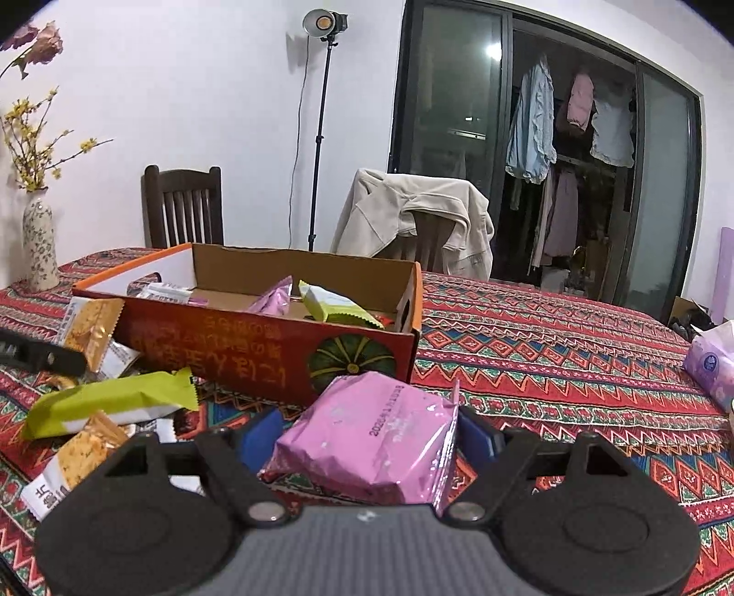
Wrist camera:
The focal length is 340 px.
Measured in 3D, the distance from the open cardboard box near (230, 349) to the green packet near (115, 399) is 92 millimeters.
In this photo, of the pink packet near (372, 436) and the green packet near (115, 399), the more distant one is the green packet.
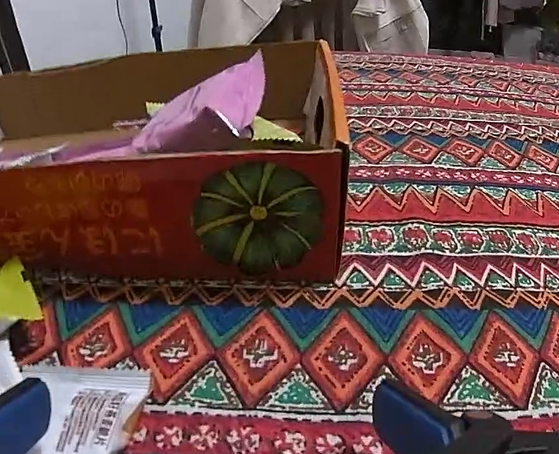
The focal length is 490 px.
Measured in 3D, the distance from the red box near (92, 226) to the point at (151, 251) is 32 millimeters.
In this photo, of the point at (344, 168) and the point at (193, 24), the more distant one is the point at (193, 24).
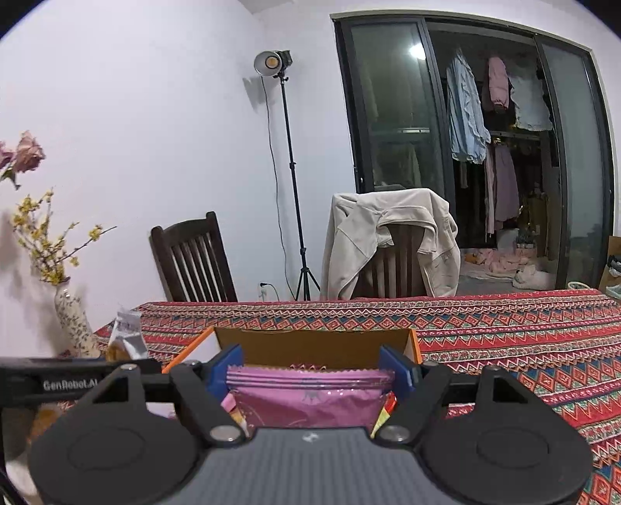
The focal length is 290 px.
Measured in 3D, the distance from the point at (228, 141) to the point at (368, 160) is 969 millimeters.
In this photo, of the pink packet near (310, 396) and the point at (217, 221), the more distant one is the point at (217, 221).
